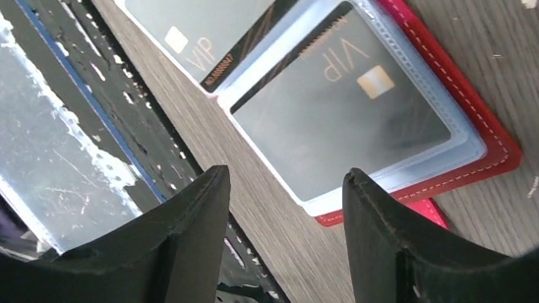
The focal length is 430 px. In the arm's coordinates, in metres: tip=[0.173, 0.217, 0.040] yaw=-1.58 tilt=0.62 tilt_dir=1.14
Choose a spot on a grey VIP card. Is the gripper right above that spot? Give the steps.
Grey VIP card: at (335, 114)
Where the gripper would land: (317, 140)
Error right in the image ≈ 0.007 m
Error up in the image ≈ 0.016 m
Image right, in the arm's axes = (cos(yaw), sin(yaw)) = (cos(-1.58), sin(-1.58)) = (-0.009, -1.000)
Image up, in the arm's axes = (-sin(yaw), cos(yaw)) = (1.000, -0.009)
Move = error right × image right + error up × image up = 0.007 × (-0.009, -1.000) + 0.016 × (1.000, -0.009) = (0.016, -0.007) m
Goal = tip + move = (0.173, 0.217) + (0.016, -0.007) = (0.189, 0.210) m
Distance to move = √(0.016² + (-0.007)²) = 0.017 m
Lined up (within 0.02 m)? 0.017 < 0.02, so yes
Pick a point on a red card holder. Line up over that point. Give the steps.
Red card holder: at (501, 158)
Where the gripper would land: (317, 140)
Error right in the image ≈ 0.062 m
Error up in the image ≈ 0.016 m (measured in the arm's xy plane; from this camera angle, the point appears below the landing spot)
Image right, in the arm's axes = (cos(yaw), sin(yaw)) = (cos(-1.58), sin(-1.58)) = (-0.009, -1.000)
Image up, in the arm's axes = (-sin(yaw), cos(yaw)) = (1.000, -0.009)
Move = error right × image right + error up × image up = 0.062 × (-0.009, -1.000) + 0.016 × (1.000, -0.009) = (0.015, -0.062) m
Goal = tip + move = (0.173, 0.217) + (0.015, -0.062) = (0.188, 0.155) m
Distance to move = √(0.015² + (-0.062)²) = 0.064 m
Lined up before the move (within 0.02 m)? 0.064 ≥ 0.02, so no
